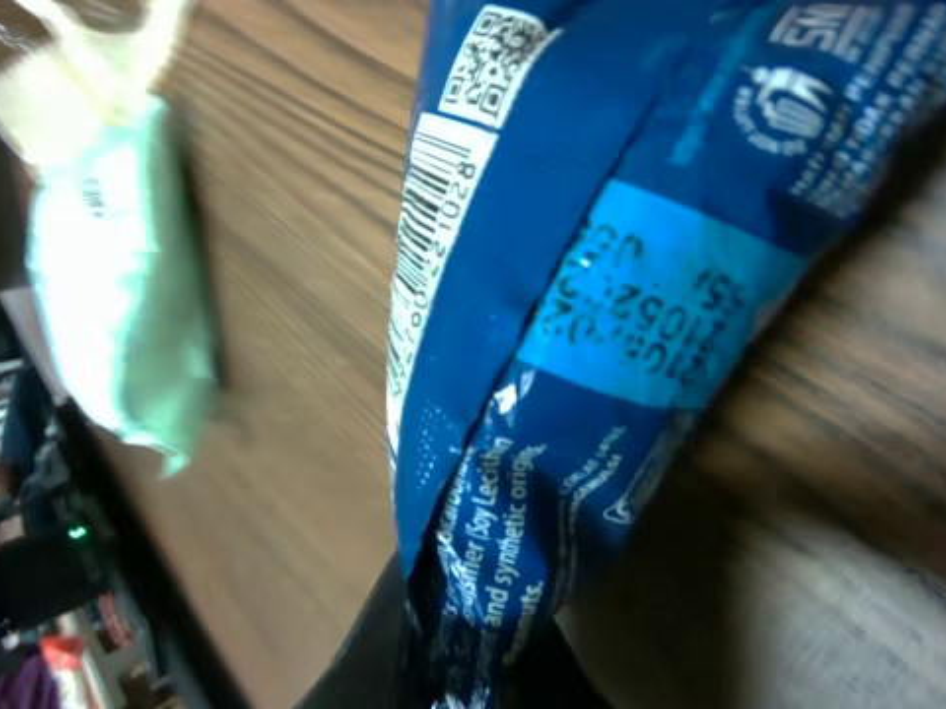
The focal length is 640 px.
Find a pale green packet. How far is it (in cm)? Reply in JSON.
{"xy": [113, 245], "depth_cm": 21.2}
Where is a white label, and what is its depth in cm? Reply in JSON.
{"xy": [507, 38], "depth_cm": 6.7}
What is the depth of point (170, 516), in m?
0.387
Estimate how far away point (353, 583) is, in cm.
21.1
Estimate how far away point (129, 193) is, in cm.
20.6
